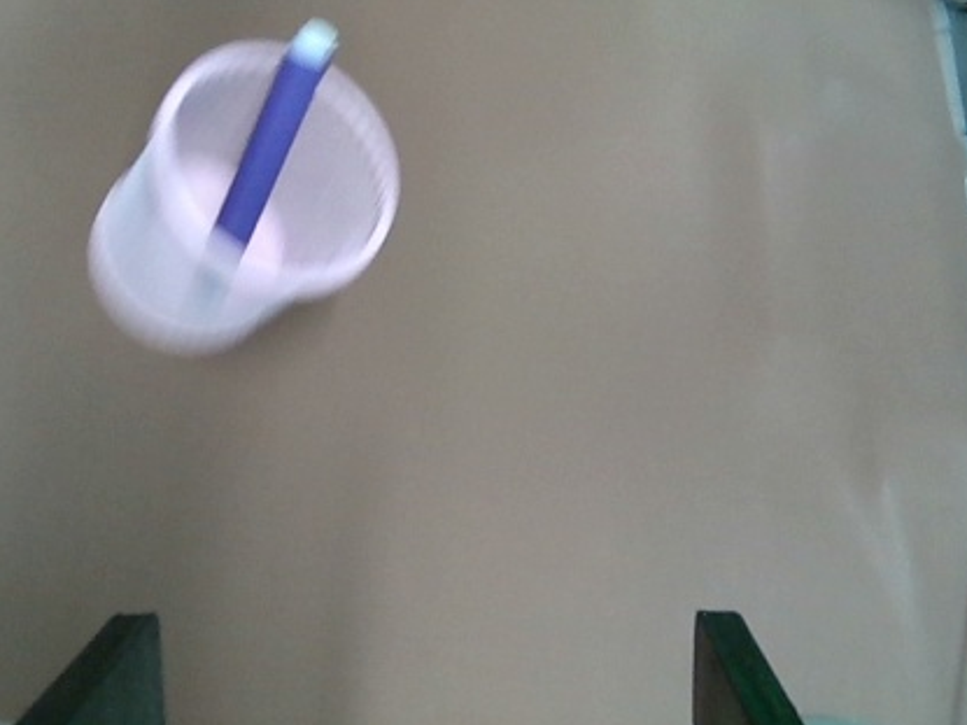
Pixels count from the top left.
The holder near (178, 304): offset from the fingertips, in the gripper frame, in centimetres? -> It's 11.0 centimetres to the left, 4.0 centimetres up and 19.1 centimetres forward.
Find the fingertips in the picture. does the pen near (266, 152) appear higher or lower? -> The pen near (266, 152) is higher in the picture.
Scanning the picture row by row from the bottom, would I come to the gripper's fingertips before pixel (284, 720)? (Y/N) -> N.
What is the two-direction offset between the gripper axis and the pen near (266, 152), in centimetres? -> In the end effector's frame, pointing the fingers straight at the pen near (266, 152) calls for a shift of 6.4 centimetres to the left and 9.6 centimetres up.
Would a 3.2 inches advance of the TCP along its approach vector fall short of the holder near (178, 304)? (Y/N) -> Y
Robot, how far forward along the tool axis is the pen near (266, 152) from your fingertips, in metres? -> 0.147 metres.
